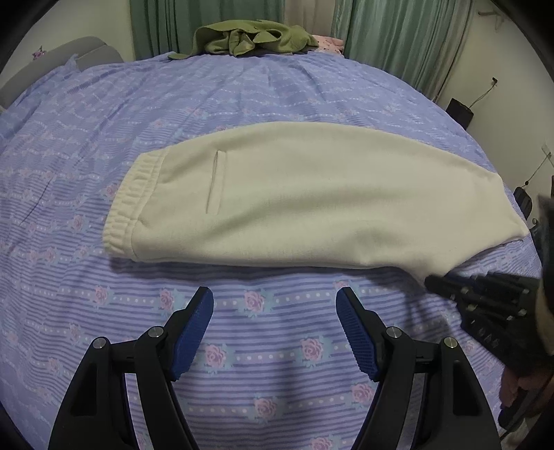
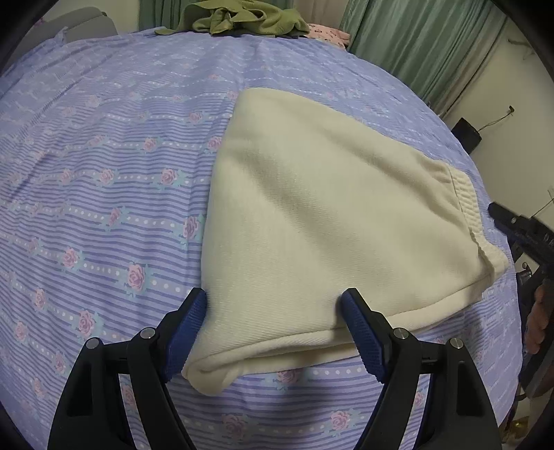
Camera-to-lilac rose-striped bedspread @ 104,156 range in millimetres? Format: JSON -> {"value_mm": 177}
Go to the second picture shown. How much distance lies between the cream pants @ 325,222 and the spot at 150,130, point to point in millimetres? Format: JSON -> {"value_mm": 228}
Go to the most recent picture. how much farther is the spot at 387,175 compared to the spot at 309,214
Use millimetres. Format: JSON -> {"value_mm": 41}
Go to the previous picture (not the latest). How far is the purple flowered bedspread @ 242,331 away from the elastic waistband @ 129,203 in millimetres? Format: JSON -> {"value_mm": 166}
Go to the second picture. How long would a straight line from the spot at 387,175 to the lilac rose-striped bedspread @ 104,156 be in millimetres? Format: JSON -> {"value_mm": 308}
